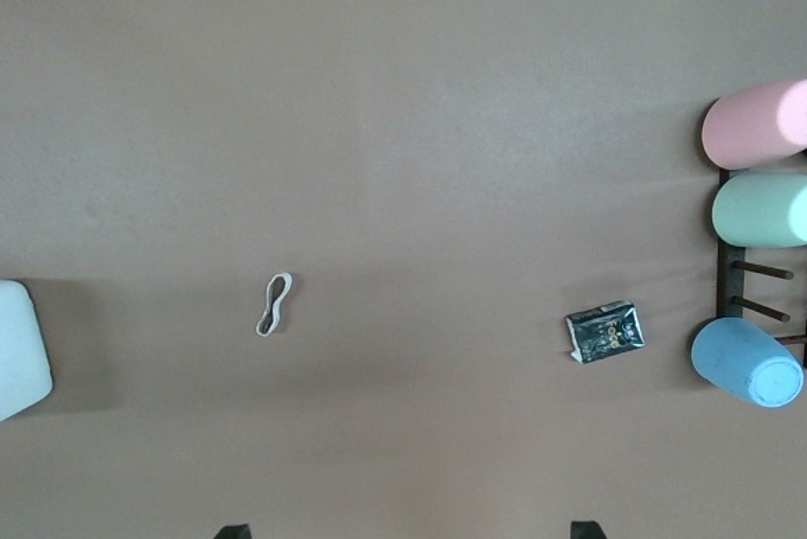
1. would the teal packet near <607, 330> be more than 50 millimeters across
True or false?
True.
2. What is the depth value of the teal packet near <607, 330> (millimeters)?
598 millimeters.
